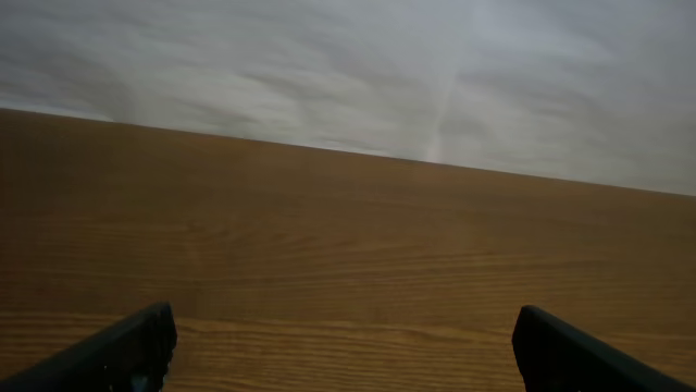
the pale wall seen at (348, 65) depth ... 0.526 metres
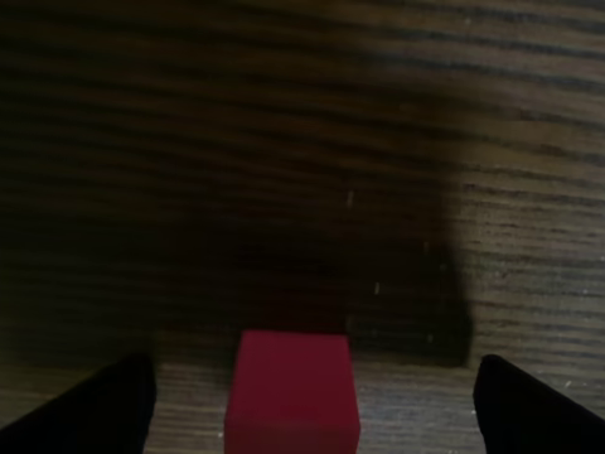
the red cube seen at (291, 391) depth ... 0.082 metres
